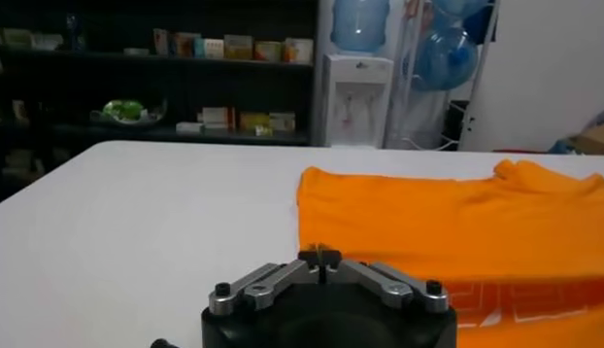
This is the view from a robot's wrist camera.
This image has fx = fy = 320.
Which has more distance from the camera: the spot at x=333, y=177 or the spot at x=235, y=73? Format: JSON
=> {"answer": "spot at x=235, y=73"}
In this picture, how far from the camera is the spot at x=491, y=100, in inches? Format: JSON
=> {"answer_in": 75.9}
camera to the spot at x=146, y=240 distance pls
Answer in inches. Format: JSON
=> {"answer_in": 13.0}
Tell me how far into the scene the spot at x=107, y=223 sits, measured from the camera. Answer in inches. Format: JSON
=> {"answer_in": 13.9}
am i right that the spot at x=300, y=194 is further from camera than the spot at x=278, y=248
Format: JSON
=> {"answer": true}
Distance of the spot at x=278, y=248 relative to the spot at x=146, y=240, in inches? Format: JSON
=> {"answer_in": 5.4}
